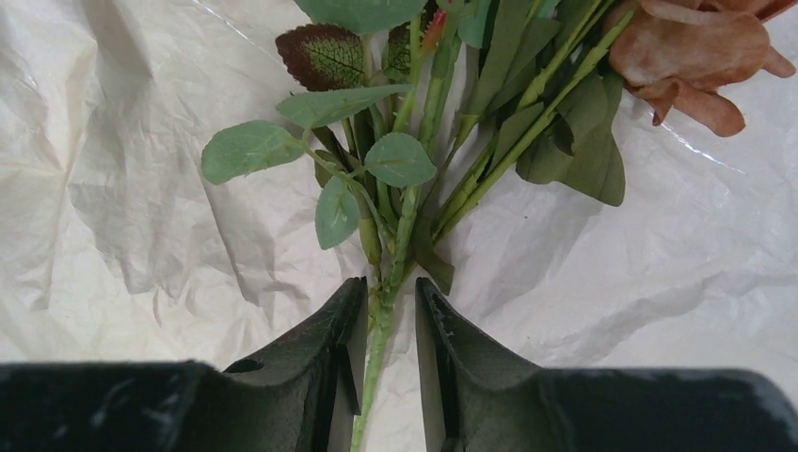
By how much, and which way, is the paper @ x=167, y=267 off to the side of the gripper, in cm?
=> left by 8.9
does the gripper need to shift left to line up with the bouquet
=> No
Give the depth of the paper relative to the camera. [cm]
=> 16.2
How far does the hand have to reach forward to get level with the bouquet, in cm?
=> 2.8
